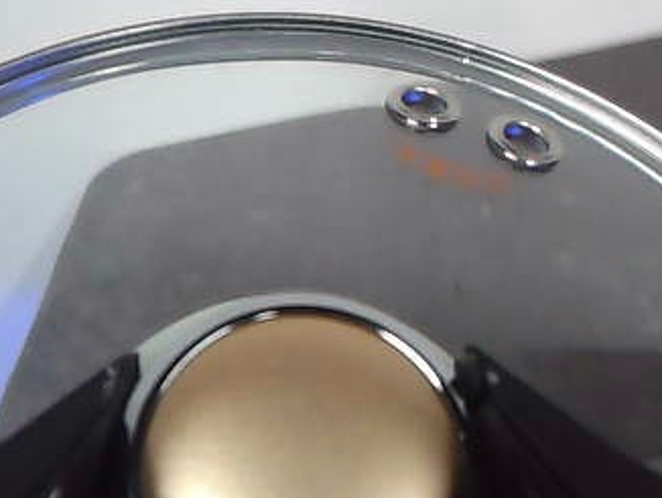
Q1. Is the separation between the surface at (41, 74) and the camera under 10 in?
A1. yes

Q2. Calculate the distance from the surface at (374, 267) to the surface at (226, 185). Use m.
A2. About 0.211 m apart.

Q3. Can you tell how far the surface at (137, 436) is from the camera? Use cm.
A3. Close to 10.6 cm.

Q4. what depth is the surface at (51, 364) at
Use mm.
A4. I'd say 777 mm.

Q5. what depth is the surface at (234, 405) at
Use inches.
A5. It's about 4.1 in away.

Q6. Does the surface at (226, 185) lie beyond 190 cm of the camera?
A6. no

